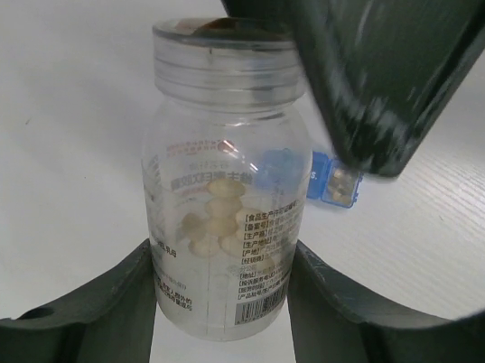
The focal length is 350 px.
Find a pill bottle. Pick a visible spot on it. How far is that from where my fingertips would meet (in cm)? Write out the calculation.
Where the fingertips would meet: pixel (225, 247), depth ≈ 14.9 cm
Pill bottle: pixel (228, 150), depth ≈ 8.9 cm
Forward = object depth - fingertip depth = 8.9 - 14.9 = -6.0 cm
Right of the fingertips ≈ 0.1 cm
Down from the fingertips ≈ -3.1 cm
Distance = √(forward² + right² + down²) = √((-6.0)² + 0.1² + (-3.1)²) = 6.8 cm
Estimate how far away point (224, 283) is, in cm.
10.8
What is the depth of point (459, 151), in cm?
28.5
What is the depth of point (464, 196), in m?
0.281
